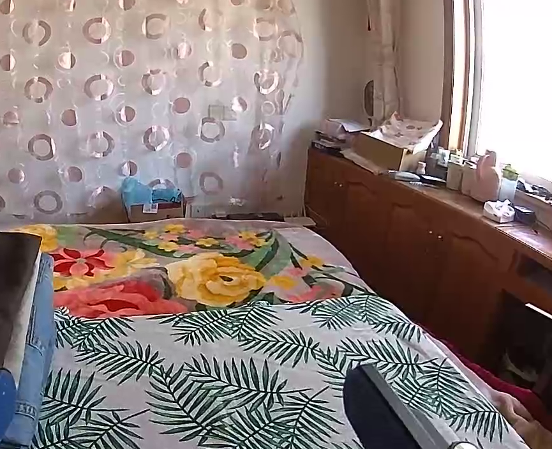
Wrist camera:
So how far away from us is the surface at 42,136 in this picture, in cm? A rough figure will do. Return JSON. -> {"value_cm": 171}
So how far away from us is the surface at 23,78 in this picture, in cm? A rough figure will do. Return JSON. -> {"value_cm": 157}
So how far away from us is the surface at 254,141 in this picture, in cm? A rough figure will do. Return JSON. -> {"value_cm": 220}
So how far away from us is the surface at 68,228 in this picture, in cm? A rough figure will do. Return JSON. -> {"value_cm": 131}
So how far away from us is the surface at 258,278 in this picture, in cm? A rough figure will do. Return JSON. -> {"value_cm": 119}
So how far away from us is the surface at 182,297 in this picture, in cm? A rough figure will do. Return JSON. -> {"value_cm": 101}
